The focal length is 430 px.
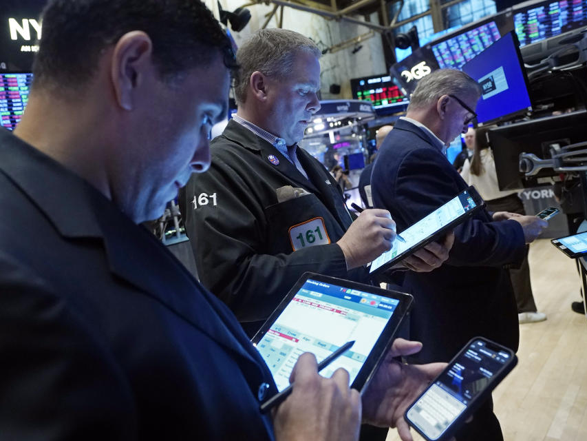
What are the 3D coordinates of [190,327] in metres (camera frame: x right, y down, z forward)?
(-0.13, 0.14, 0.54)

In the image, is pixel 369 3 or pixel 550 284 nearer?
pixel 550 284

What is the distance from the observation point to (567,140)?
213cm

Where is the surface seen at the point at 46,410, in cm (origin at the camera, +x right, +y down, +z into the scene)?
(-22, 17, 39)

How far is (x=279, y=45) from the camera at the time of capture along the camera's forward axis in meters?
1.39

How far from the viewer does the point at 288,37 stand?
141 centimetres

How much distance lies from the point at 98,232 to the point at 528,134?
90.5 inches

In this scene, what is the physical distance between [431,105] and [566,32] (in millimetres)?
3251

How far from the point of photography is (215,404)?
52 centimetres

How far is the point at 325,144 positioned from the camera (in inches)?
532

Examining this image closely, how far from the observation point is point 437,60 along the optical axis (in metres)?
5.06

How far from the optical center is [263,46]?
141 cm

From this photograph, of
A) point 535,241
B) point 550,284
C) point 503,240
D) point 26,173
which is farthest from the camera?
point 535,241

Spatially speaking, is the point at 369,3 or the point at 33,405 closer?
the point at 33,405

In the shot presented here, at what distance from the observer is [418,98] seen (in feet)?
6.58

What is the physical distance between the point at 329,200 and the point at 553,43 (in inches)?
111

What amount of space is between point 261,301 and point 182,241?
2.80 meters

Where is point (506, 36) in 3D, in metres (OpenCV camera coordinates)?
(1.08, -0.93, 2.16)

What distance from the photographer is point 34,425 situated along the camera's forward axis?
0.38 metres

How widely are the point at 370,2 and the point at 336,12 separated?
2.23 metres

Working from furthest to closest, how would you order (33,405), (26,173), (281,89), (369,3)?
(369,3) > (281,89) > (26,173) > (33,405)

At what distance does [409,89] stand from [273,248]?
5024 mm

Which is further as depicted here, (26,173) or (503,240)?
(503,240)
